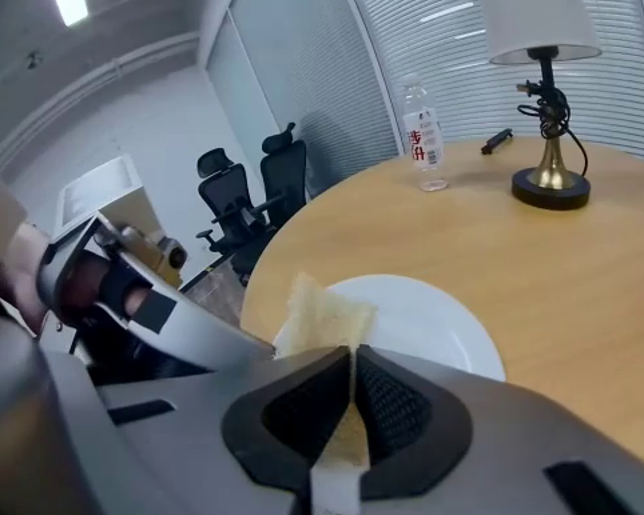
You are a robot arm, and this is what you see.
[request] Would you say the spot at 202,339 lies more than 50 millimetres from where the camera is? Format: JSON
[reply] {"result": true}
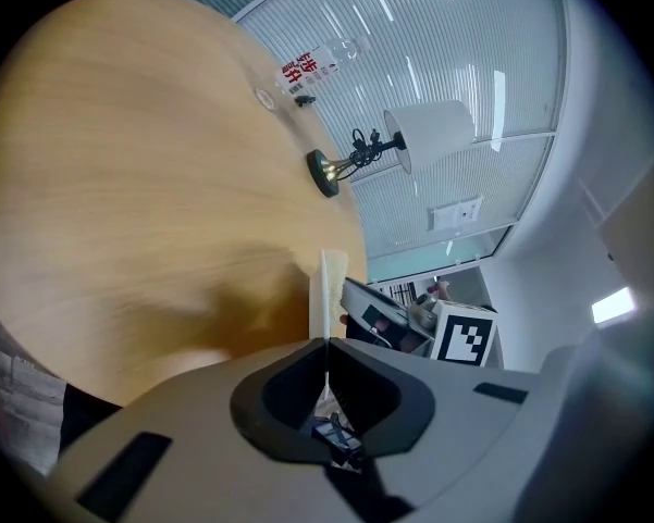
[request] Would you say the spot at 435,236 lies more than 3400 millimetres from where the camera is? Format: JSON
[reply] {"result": false}
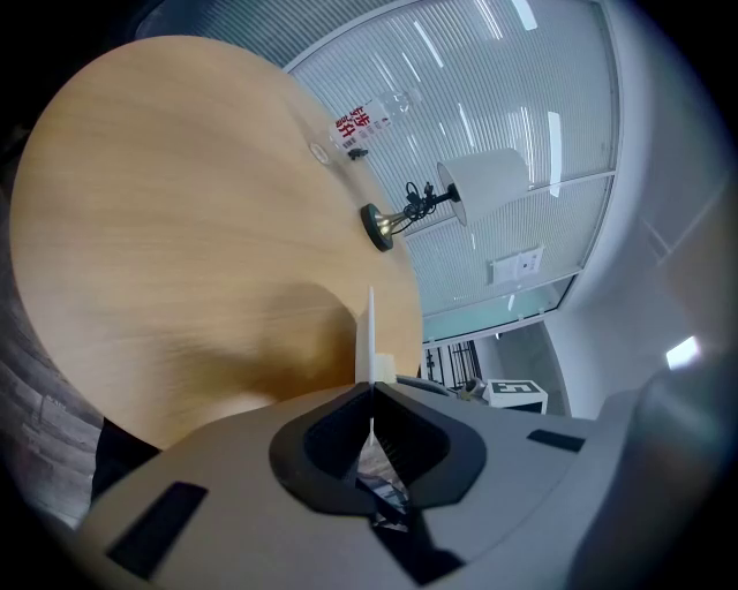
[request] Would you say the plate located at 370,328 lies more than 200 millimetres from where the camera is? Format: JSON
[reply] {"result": false}
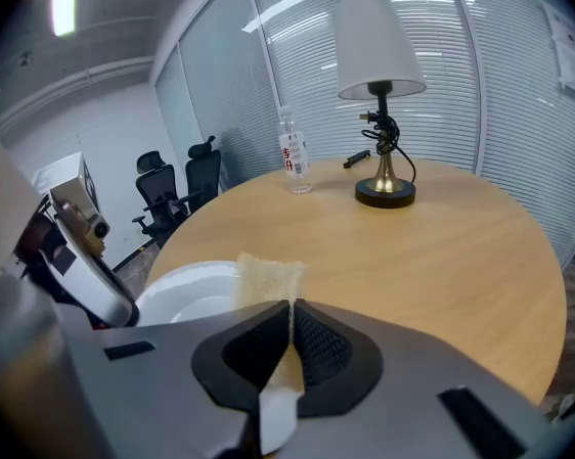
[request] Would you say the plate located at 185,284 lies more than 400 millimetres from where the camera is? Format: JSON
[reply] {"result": false}
